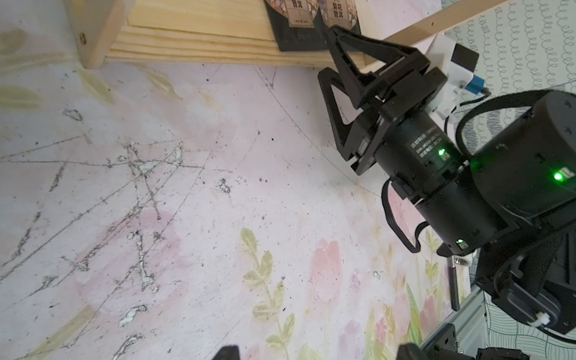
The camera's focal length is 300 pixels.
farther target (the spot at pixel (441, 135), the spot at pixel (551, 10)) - the spot at pixel (551, 10)
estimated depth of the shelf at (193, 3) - 24.5 centimetres
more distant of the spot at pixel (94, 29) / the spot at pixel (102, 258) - the spot at pixel (102, 258)
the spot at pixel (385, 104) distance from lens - 21.8 centimetres
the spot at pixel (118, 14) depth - 16.1 centimetres
